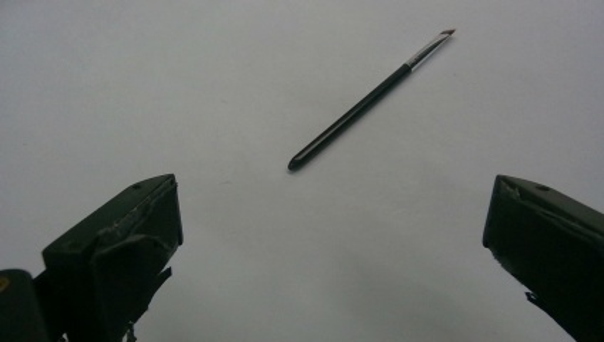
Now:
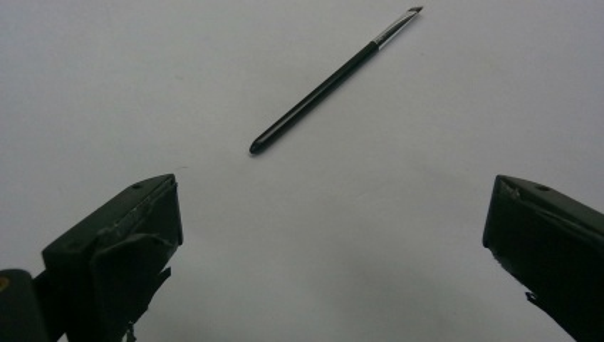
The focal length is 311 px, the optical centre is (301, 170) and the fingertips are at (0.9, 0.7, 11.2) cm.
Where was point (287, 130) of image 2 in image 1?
[323, 148]
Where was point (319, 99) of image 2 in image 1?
[354, 118]
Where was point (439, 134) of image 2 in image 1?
[472, 151]
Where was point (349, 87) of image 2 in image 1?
[383, 107]
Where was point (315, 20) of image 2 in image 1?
[350, 46]
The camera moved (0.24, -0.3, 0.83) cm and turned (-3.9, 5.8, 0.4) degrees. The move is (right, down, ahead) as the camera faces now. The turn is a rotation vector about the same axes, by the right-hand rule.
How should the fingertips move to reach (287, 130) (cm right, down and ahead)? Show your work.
Same point in image 1: (323, 148)
Lens distortion: small
Corrected for the turn = (323, 148) rotated by (3.9, -5.8, -0.4) degrees = (291, 127)
Disparity in x = 291 − 287 = 4 px, too small to triangulate
Depth by eye ≈ 17.6 cm
Right of the camera = (x − centre x) × depth ÷ focal length = (287 − 301) × 17.6 ÷ 311 = -0.8 cm
Down from the camera = (y − centre y) × depth ÷ focal length = (130 − 170) × 17.6 ÷ 311 = -2.3 cm
Offset = (right, down, depth) − fingertips = (-0.8, -2.3, 17.6) − (0.9, 0.7, 11.2) = (-1.7, -3.0, 6.4) cm
Between the fingers? no
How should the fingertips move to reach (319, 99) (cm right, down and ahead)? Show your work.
Same point in image 1: (354, 118)
Lens distortion: small
Corrected for the turn = (354, 118) rotated by (3.9, -5.8, -0.4) degrees = (322, 96)
Disparity in x = 322 − 319 = 3 px, too small to triangulate
Depth by eye ≈ 18.4 cm
Right of the camera = (x − centre x) × depth ÷ focal length = (319 − 301) × 18.4 ÷ 311 = 1.1 cm
Down from the camera = (y − centre y) × depth ÷ focal length = (99 − 170) × 18.4 ÷ 311 = -4.2 cm
Offset = (right, down, depth) − fingertips = (1.1, -4.2, 18.4) − (0.9, 0.7, 11.2) = (0.2, -4.9, 7.2) cm
Between the fingers? no
